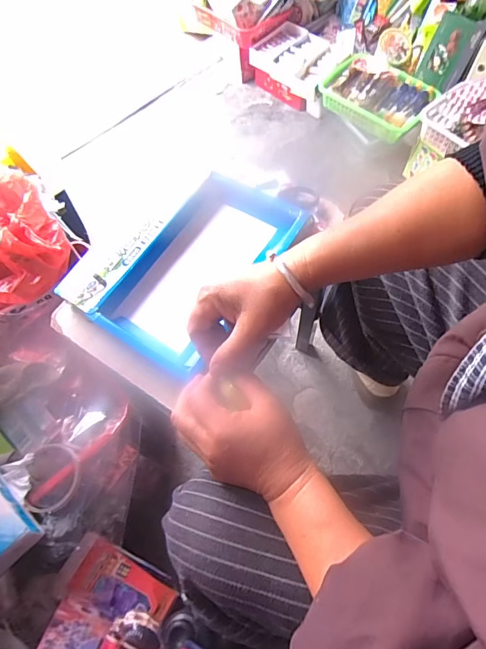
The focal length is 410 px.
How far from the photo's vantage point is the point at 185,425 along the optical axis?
35.2cm

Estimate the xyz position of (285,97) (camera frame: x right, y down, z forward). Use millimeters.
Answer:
(128, -676, 1232)

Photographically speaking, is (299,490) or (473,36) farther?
(473,36)

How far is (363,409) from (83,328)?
1.950 ft

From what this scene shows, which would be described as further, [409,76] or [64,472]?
[409,76]

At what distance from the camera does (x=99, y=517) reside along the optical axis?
50.4 centimetres

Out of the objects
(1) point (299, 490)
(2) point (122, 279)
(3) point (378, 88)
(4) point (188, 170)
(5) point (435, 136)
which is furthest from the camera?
(4) point (188, 170)

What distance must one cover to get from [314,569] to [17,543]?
341 mm

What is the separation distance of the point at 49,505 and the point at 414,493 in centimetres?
44.0

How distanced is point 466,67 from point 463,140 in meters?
0.244

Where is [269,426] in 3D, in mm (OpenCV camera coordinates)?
(21, 82, 336)

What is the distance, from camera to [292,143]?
1191mm

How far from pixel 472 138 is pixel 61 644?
45.14 inches

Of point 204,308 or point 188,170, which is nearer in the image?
point 204,308

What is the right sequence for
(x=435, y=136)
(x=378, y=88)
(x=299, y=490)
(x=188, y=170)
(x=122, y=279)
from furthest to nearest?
(x=188, y=170)
(x=378, y=88)
(x=435, y=136)
(x=122, y=279)
(x=299, y=490)

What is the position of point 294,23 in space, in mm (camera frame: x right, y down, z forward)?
(147, -859, 1183)

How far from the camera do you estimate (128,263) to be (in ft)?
1.544

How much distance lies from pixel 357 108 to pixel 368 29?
1.041 ft

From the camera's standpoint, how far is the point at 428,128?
0.959 m

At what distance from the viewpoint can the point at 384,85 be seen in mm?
1071

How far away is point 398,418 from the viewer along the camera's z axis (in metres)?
0.832

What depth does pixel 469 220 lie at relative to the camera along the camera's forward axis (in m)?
0.317

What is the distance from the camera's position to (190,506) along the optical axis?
36.1 centimetres
